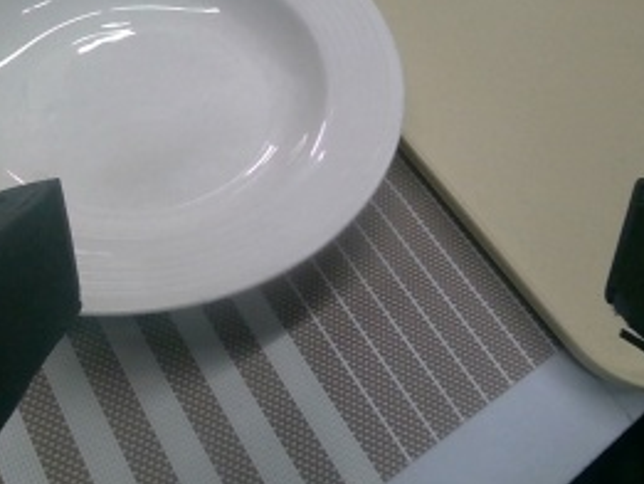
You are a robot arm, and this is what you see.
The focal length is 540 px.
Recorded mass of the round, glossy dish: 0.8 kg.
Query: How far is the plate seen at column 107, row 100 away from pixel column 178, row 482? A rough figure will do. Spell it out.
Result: Sixteen centimetres
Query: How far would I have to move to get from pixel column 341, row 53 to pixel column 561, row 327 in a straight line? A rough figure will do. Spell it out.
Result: Fourteen centimetres
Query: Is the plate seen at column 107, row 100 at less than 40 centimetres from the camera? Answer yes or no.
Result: Yes
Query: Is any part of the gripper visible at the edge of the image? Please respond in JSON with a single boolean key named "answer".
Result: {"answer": true}
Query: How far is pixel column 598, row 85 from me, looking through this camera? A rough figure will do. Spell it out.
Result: Twenty-nine centimetres
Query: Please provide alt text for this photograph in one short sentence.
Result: An empty white plate rests on a striped placemat beside a cream-coloured board, with dark gripper fingers at the edges.
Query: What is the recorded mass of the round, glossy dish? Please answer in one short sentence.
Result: The recorded mass of the dish is 0.8 kg.
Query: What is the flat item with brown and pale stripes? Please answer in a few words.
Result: A striped placemat
